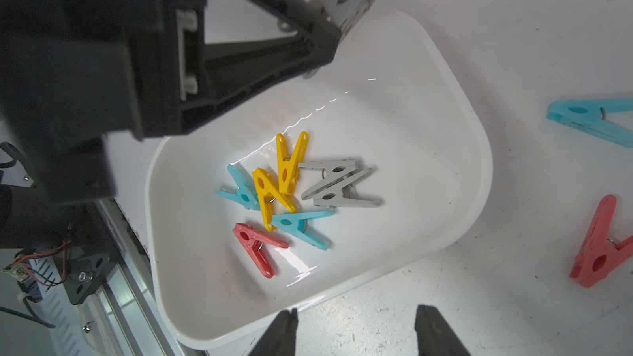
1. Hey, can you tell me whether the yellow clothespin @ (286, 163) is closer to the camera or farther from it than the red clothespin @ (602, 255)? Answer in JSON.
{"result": "farther"}
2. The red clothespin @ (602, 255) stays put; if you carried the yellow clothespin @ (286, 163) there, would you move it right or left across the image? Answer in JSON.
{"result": "right"}
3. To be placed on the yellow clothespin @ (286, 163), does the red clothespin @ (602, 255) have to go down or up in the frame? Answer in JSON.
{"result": "up"}
